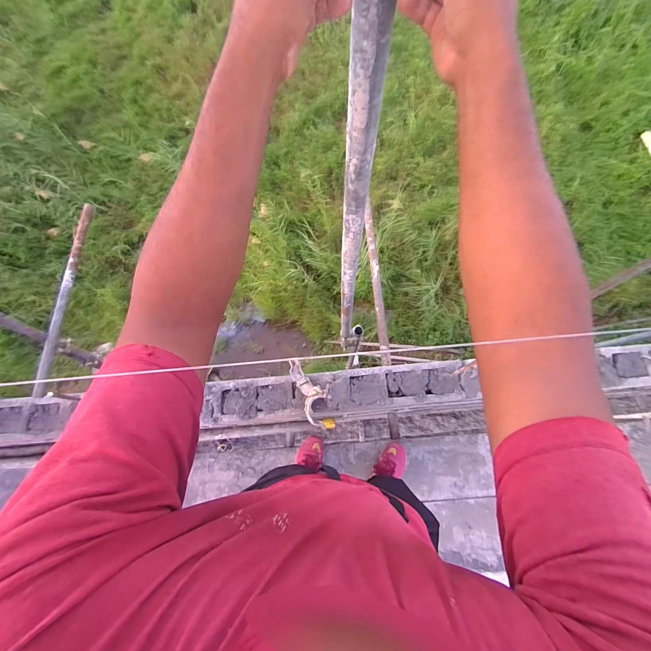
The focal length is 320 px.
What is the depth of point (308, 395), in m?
0.939
